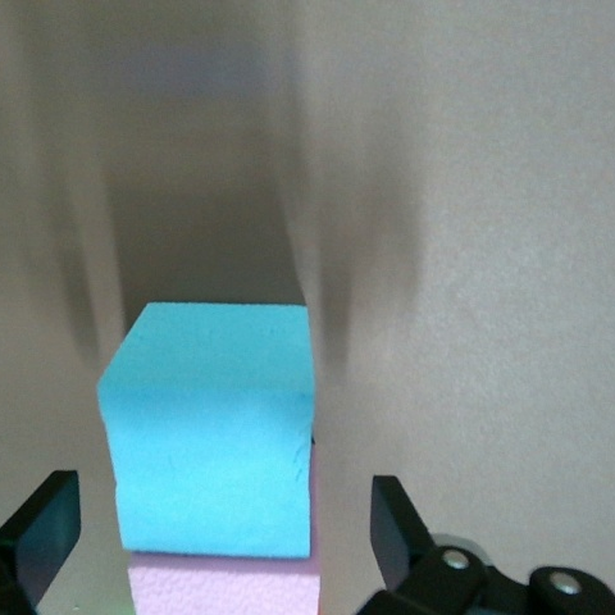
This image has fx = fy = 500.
To aim directly at the pink block located at x=223, y=591, the end effector must shift, in its own camera frame, down.
The Euclidean distance from the gripper fingertips to the light blue block located at x=212, y=429 is 1.7 inches.
By my estimate, the pink block located at x=223, y=591 is 6.0 inches from the camera.
